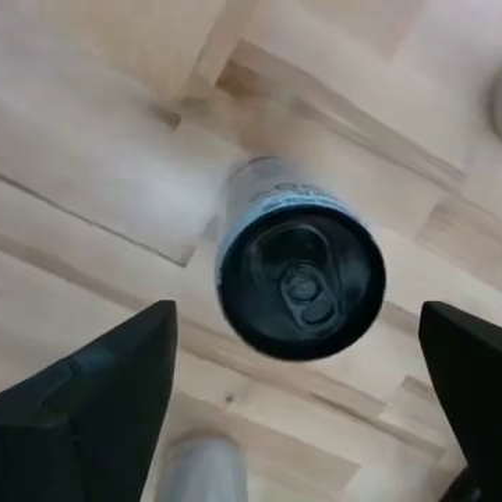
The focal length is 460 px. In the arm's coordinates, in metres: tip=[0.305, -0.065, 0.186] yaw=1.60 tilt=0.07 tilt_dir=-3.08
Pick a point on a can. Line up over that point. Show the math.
Can: at (300, 274)
Spot straight below the gripper: (300, 270)
Offset right in the picture ≈ 0.000 m
Offset up in the picture ≈ -0.001 m
Picture right, in the arm's axes = (cos(yaw), sin(yaw)) = (cos(1.60), sin(1.60)) = (-0.029, 1.000)
Picture up, in the arm's axes = (-sin(yaw), cos(yaw)) = (-1.000, -0.029)
Move = offset right × picture right + offset up × picture up = 0.000 × (-0.029, 1.000) + (-0.001) × (-1.000, -0.029) = (0.001, 0.000) m
Target = tip + move = (0.305, -0.065) + (0.001, 0.000) = (0.306, -0.065) m
Distance to move = √(0.001² + 0.000²) = 0.001 m
Lined up before moving (within 0.02 m)? 0.001 < 0.02, so yes
